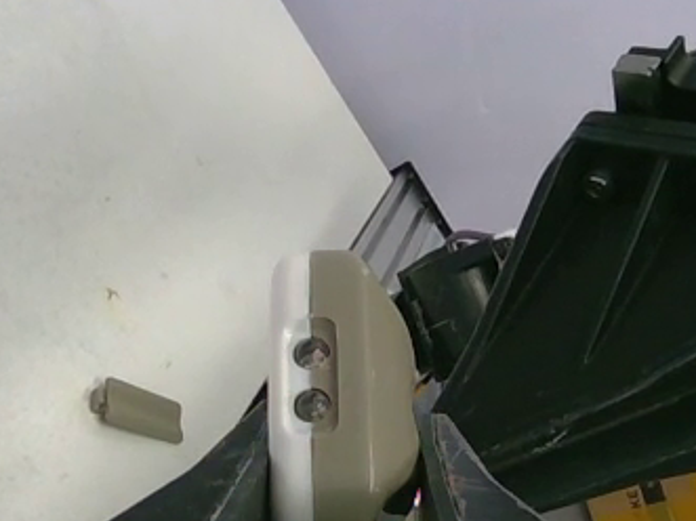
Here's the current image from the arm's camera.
Q: How much farther from the camera is the spot at pixel (598,127) than the spot at pixel (440,435)?
A: 5.9 centimeters behind.
Q: Need the camera-distance difference: the spot at pixel (324,13) minus the spot at pixel (663,257).
A: About 63.8 centimeters.
Q: For the spot at pixel (310,177) and the spot at pixel (638,505), whose distance to the camera is larger?
A: The spot at pixel (638,505) is deeper.
Q: distance from camera to the spot at pixel (85,251)?
A: About 44.9 centimeters.
